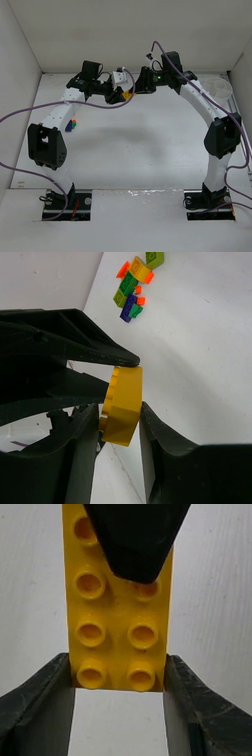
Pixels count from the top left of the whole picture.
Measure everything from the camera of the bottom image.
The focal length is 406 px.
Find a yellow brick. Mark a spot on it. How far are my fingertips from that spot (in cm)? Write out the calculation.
Where the fingertips would meet: at (117, 663), depth ≈ 14.9 cm
Yellow brick: at (110, 624), depth ≈ 12.8 cm
Ahead = object depth - fingertip depth = 12.8 - 14.9 = -2.1 cm
Right of the fingertips ≈ -0.1 cm
Down from the fingertips ≈ -1.5 cm
Straight-line distance = sqrt(ahead^2 + right^2 + down^2) = sqrt((-2.1)^2 + (-0.1)^2 + (-1.5)^2) = 2.6 cm
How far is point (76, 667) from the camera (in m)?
0.135
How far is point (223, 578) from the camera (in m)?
0.366
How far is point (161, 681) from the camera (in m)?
0.136
